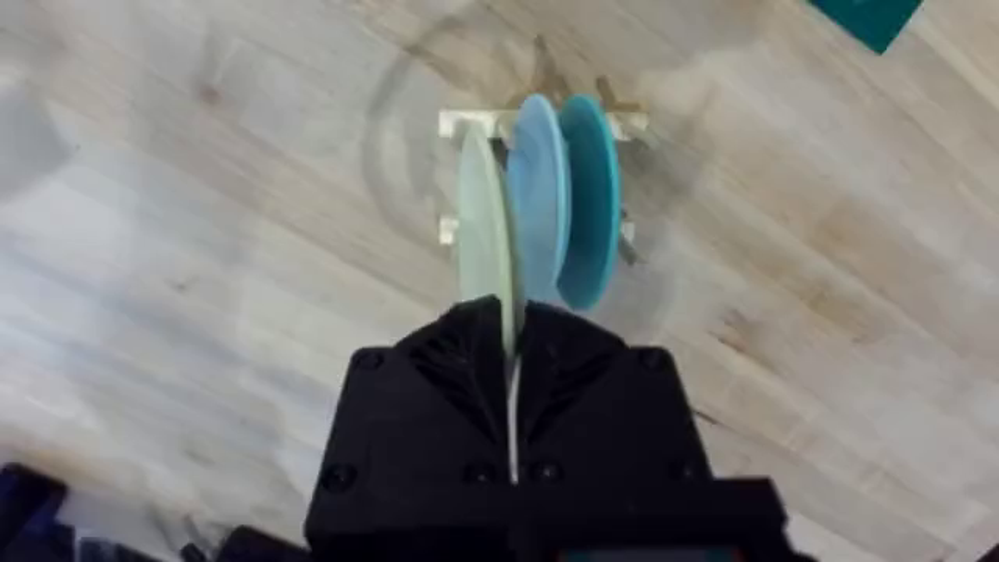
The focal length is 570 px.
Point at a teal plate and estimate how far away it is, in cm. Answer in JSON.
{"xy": [590, 197], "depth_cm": 27.5}
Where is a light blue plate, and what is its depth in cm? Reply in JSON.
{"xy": [536, 197], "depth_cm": 29.5}
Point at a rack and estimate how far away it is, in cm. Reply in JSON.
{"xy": [451, 122], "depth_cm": 33.6}
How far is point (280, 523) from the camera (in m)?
0.46
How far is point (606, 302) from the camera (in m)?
0.41
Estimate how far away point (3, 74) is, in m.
0.33
